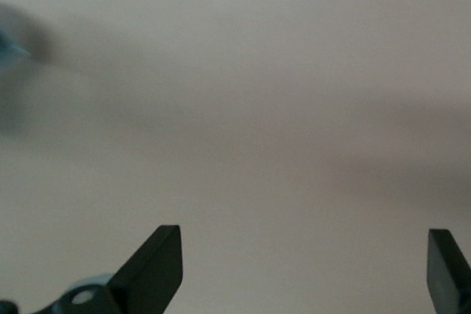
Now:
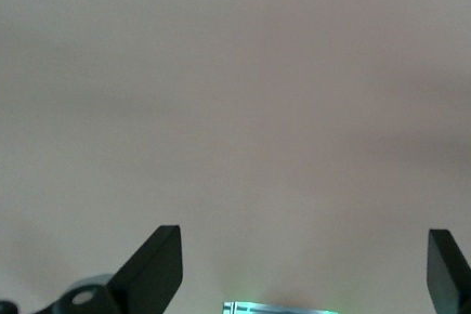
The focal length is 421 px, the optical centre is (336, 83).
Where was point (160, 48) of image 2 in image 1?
[405, 215]
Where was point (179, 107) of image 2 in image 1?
[415, 281]
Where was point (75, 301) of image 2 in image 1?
on the gripper
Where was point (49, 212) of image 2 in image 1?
out of view
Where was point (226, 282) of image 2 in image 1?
out of view
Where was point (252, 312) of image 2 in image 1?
out of view
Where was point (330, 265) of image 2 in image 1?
out of view
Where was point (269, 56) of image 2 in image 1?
out of view
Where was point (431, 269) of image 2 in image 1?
on the gripper
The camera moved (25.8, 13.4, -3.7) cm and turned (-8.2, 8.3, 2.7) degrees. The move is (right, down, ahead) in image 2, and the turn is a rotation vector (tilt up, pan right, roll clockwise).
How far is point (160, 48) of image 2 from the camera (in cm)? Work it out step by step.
Match in image 1: (405, 215)
Lens distortion: small
With the camera's turn undone = (405, 215) rotated by (8.2, -8.3, -2.7) degrees = (347, 148)
Parallax in x = 347 - 160 = 187 px
Pixels from centre = 347 - 336 = 11 px
Depth = (focal length * move right - pixels from centre * move ahead) / parallax = (421 * 25.8 - 11 * (-3.7)) / 187 = (10861.8 - (-40.7)) / 187 = 10902.5 / 187 = 58.3 cm
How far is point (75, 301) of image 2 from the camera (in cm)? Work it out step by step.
Match in image 1: it moves with the camera, so can't triangulate
Depth by eye ~ 10.1 cm
